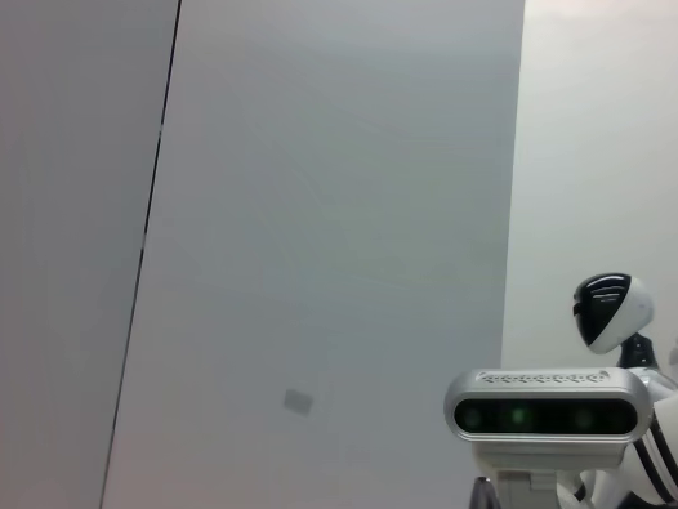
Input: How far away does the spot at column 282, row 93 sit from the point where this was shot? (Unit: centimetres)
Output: 88.2 cm
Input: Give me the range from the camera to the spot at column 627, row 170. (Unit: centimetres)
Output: 267.8 cm
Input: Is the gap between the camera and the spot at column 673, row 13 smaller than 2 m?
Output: nope
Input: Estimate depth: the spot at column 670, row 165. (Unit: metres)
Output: 2.659 m
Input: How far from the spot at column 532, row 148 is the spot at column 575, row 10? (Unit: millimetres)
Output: 582 mm
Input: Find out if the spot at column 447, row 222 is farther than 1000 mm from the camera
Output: nope
